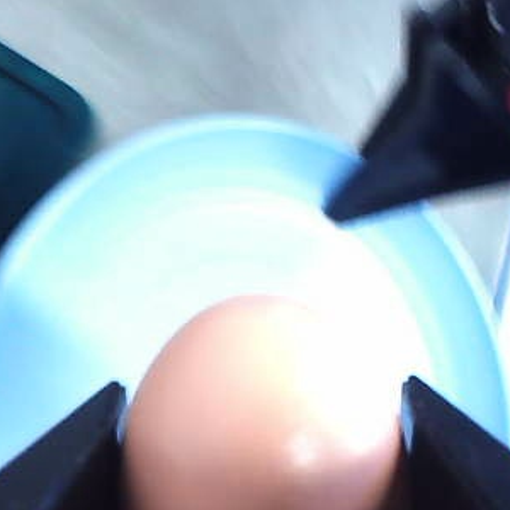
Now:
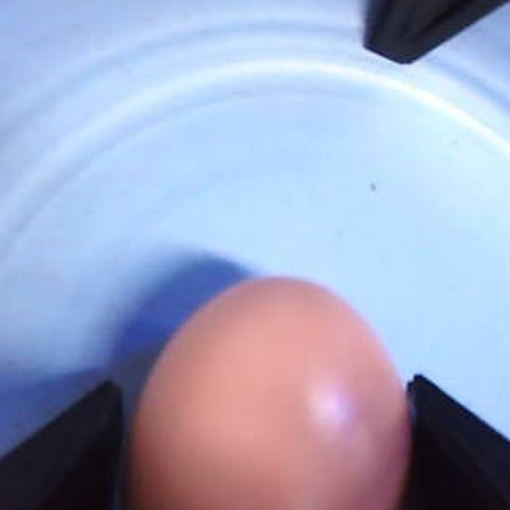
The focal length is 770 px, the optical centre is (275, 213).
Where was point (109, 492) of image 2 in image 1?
on the gripper
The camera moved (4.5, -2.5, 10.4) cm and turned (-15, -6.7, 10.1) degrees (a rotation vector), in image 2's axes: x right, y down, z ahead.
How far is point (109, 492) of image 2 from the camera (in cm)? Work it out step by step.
Same point in image 1: it moves with the camera, so can't triangulate
Depth ≈ 11.4 cm
